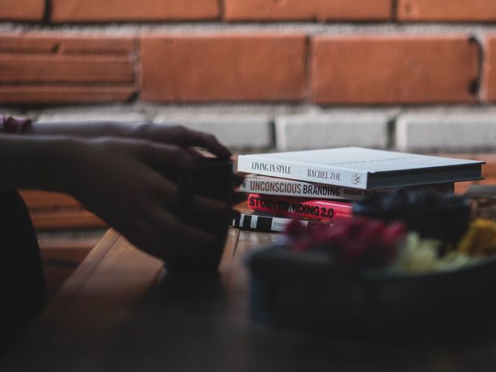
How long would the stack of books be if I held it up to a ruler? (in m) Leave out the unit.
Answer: 0.26
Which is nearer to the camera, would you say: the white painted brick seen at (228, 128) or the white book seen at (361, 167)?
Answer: white book
